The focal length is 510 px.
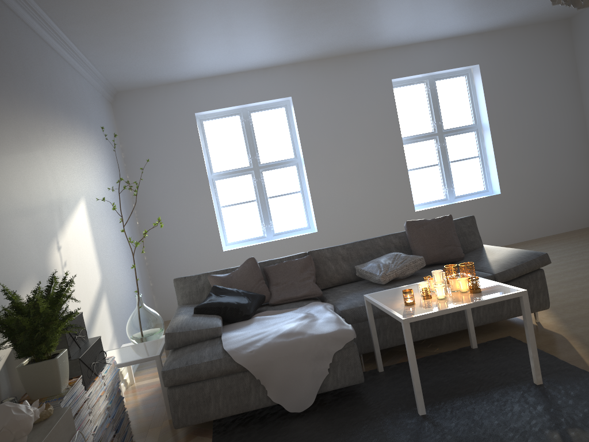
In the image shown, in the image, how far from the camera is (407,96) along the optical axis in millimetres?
6783

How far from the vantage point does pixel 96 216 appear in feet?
13.9

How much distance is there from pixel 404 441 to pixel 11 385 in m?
1.75

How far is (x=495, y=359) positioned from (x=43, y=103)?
335 centimetres

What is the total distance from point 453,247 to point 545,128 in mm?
3748

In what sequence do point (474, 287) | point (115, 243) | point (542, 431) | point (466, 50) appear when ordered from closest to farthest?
point (542, 431), point (474, 287), point (115, 243), point (466, 50)

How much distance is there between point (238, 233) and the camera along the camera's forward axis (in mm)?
6547

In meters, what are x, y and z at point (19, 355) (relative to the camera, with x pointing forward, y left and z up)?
(2.13, 1.15, -0.53)

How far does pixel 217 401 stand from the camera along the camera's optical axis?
2.76 metres

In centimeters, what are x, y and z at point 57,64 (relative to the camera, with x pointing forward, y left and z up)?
(401, 186, 129)

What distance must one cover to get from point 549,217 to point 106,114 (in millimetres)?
5745

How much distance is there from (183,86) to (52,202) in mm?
3318

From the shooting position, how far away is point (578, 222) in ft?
22.7

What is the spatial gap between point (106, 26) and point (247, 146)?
269cm

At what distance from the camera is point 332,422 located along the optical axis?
2677mm

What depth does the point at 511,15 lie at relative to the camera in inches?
239

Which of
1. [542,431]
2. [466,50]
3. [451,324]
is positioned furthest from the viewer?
[466,50]

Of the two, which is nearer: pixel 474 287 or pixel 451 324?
pixel 474 287

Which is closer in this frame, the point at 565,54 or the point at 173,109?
the point at 173,109

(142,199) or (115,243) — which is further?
(142,199)

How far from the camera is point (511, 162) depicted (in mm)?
6755

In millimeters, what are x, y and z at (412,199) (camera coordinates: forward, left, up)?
(6588, -1527, 383)

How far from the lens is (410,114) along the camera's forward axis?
22.3ft
